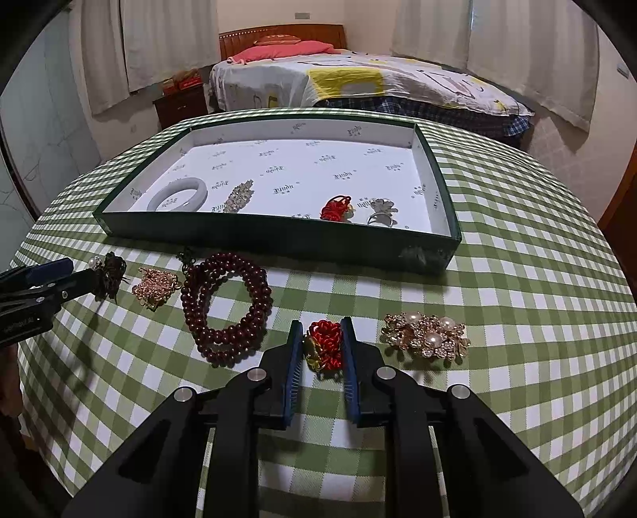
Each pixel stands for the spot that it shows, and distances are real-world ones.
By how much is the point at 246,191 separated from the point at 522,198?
31.6cm

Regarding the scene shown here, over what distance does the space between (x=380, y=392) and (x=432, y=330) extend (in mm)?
56

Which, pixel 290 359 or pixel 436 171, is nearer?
pixel 290 359

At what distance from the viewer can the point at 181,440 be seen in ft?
0.144

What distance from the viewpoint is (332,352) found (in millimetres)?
110

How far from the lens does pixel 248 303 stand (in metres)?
0.141

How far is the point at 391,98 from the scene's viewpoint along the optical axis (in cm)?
53.8

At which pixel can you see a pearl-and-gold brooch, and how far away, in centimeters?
[426,335], 10.8 centimeters

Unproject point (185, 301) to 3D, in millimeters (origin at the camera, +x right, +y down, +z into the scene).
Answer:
(-83, 21, 133)

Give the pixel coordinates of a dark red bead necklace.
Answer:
(227, 303)

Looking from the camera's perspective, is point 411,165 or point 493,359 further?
point 411,165

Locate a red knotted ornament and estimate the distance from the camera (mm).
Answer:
[325, 345], 110 mm

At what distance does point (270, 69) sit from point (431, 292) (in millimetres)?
808

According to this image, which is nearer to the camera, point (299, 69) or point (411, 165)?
point (411, 165)

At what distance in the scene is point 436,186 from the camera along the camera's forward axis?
173 millimetres

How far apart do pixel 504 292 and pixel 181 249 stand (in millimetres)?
247

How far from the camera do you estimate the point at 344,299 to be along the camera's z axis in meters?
0.142

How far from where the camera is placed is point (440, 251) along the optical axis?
0.429ft

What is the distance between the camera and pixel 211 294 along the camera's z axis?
146mm

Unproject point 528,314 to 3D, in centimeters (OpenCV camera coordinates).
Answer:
(14.7, 3.4, 12.5)

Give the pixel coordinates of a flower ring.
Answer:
(382, 211)
